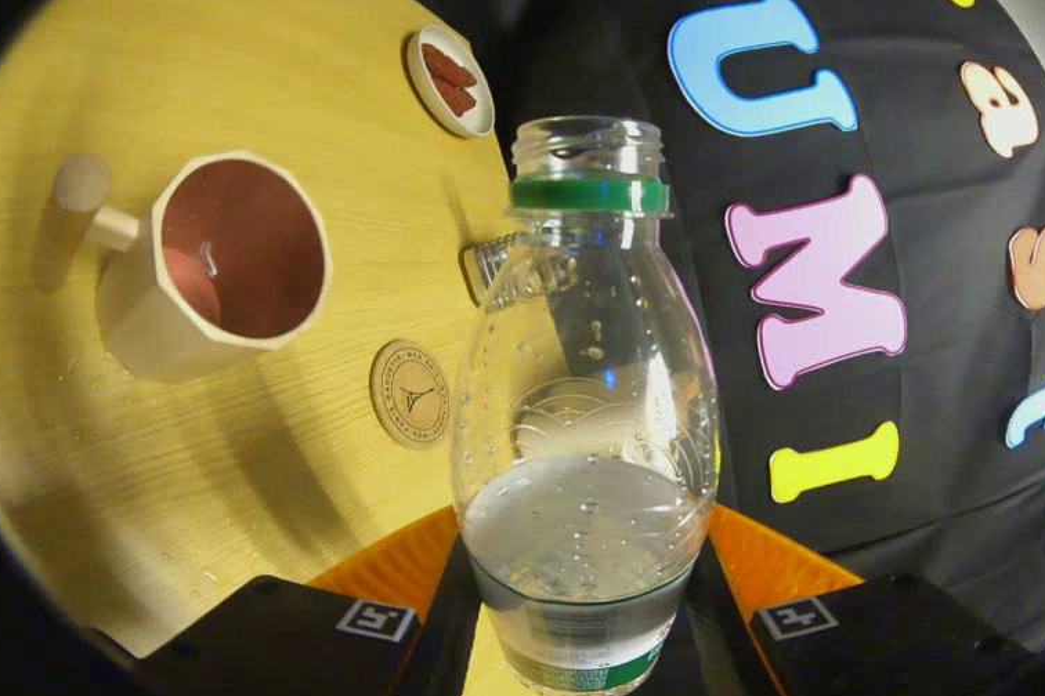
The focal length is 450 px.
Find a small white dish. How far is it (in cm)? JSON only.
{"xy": [449, 79], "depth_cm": 55.4}
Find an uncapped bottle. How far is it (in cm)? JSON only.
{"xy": [586, 394], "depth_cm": 8.5}
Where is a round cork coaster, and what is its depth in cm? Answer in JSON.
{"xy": [408, 394], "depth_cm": 31.7}
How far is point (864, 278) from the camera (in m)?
0.650
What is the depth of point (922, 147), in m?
0.589
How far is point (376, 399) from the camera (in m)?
0.284
